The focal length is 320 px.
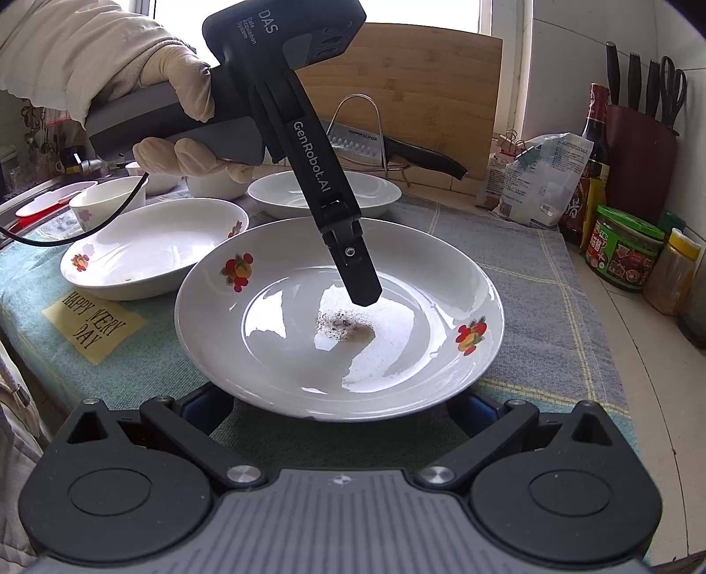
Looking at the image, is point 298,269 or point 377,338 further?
point 298,269

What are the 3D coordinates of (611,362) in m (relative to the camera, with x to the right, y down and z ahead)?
(0.209, 0.046, 0.187)

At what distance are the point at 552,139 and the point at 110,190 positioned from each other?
616mm

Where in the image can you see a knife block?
(639, 146)

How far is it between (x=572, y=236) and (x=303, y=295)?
0.425m

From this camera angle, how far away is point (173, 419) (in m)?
0.075

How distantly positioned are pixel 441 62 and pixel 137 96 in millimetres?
447

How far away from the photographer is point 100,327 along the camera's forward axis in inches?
7.73

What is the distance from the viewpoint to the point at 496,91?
37.7cm

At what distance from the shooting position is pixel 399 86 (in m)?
0.425

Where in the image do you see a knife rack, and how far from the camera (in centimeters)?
[384,156], 44.8 centimeters

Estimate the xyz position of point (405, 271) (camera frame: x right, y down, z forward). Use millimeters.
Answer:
(42, -21, 211)

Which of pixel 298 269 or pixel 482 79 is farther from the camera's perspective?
pixel 482 79

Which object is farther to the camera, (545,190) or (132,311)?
(545,190)

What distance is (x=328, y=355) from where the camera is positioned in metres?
0.168

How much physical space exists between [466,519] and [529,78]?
609 millimetres

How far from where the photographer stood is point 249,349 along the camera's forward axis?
0.545 ft

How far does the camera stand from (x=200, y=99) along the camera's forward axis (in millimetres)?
145

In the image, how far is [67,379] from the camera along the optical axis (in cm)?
15.2
